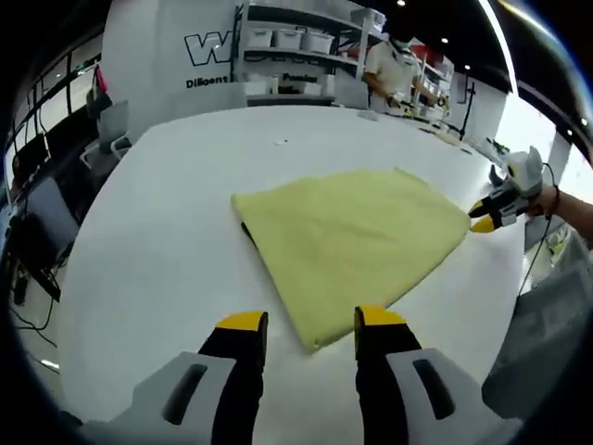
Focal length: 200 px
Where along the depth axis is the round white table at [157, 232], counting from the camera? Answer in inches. 8.3 in.
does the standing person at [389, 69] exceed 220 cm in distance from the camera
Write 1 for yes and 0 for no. 0
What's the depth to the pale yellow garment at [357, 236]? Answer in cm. 23.5 cm.
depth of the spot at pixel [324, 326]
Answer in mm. 138 mm.
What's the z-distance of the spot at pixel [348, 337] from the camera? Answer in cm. 14.4 cm.
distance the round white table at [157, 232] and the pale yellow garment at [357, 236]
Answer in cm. 26.0 cm.
